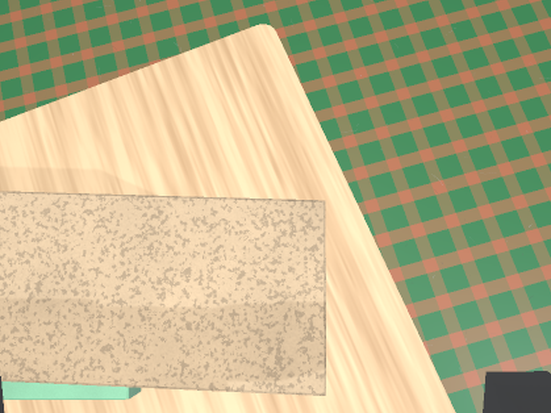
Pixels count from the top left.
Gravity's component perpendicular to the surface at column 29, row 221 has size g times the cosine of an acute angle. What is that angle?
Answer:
0 degrees
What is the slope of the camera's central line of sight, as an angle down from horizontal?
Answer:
78 degrees
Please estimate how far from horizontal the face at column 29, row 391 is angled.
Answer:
1 degree
